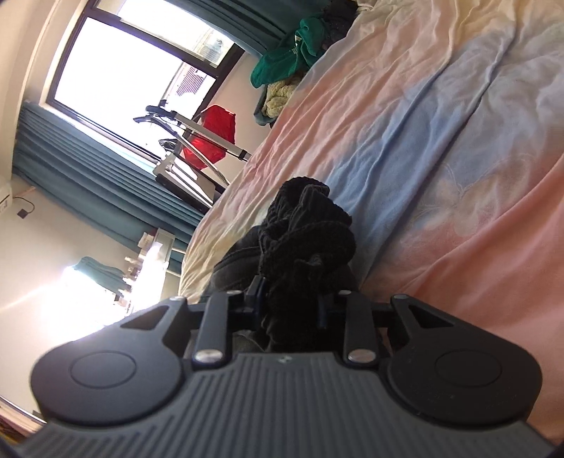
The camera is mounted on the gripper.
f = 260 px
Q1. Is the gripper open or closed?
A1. The gripper is open.

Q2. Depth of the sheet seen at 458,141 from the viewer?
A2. Around 21.8 cm.

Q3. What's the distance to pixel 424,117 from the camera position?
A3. Approximately 27.5 cm.

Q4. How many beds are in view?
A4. There is one bed in view.

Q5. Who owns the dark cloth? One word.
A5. Unknown

